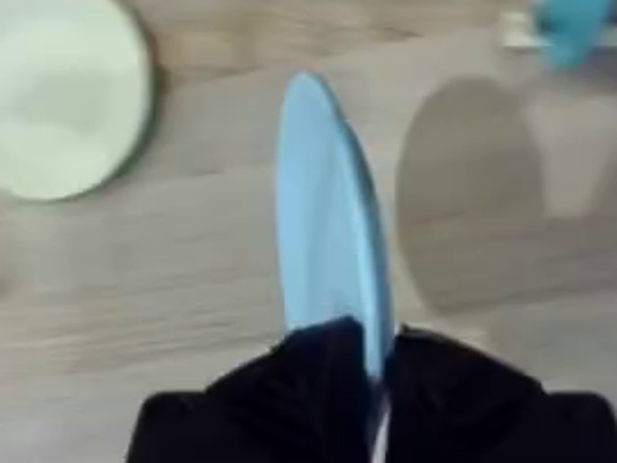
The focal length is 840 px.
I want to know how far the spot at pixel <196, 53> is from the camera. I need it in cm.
43.2 cm
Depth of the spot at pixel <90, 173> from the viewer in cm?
44.0 cm
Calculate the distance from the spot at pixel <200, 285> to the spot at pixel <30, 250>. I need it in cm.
9.6 cm
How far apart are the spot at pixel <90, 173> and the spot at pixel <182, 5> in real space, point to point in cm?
9.6 cm
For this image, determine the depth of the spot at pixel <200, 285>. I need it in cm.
43.7 cm
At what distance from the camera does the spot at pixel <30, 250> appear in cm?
45.9 cm
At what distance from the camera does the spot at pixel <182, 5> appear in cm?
43.2 cm
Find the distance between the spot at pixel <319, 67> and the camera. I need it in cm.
41.7 cm
